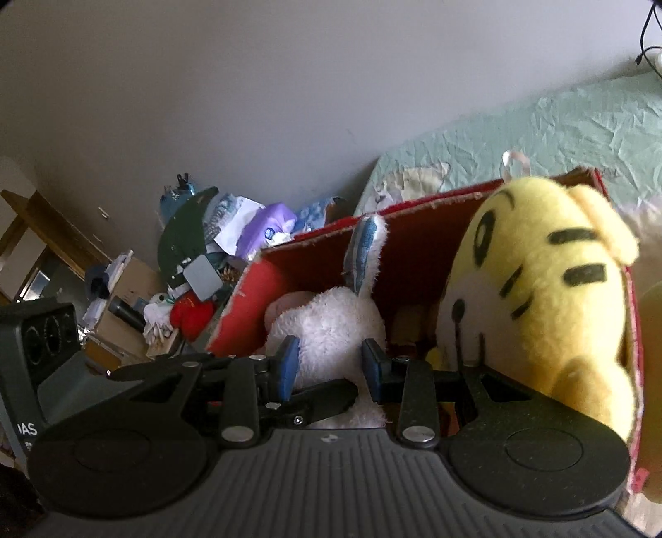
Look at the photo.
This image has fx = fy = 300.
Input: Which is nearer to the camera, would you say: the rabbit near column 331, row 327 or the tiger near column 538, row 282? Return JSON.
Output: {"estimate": "tiger"}
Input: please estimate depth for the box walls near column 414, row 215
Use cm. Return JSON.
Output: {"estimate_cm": 18.8}
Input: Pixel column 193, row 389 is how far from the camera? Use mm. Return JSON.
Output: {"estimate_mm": 74}
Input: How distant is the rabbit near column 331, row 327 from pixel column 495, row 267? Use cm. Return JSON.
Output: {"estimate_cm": 7.8}
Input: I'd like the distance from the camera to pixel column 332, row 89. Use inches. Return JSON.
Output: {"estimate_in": 19.9}
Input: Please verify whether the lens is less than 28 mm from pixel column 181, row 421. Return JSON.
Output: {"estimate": false}
